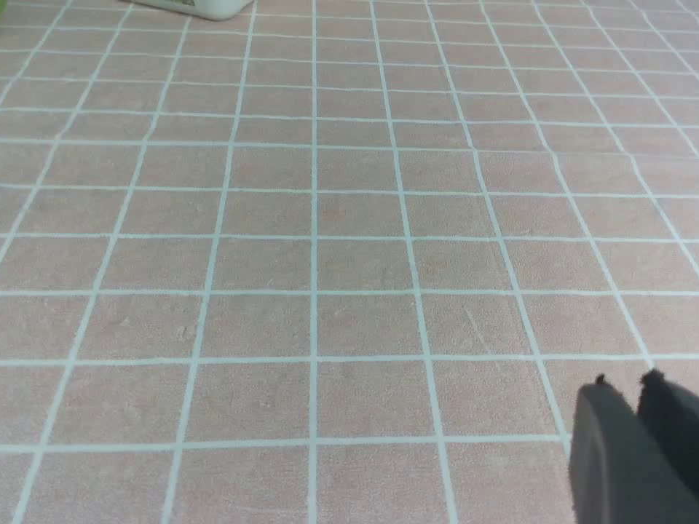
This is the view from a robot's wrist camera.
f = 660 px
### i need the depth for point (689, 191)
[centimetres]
37.6 cm

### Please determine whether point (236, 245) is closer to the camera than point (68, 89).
yes

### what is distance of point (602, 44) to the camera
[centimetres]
52.3 cm

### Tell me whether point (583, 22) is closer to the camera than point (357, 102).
no

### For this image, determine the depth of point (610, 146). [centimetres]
41.0 cm

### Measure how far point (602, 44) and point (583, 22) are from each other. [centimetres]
4.3 cm

